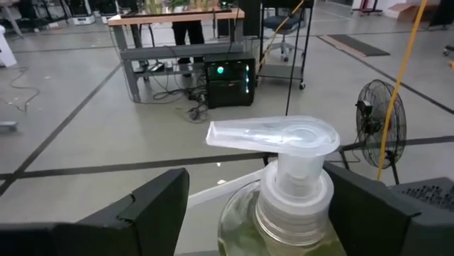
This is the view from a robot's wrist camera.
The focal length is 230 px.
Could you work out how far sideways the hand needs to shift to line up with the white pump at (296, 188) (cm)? right 1.9
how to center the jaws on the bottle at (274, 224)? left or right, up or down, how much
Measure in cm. right 1.0, down 1.6
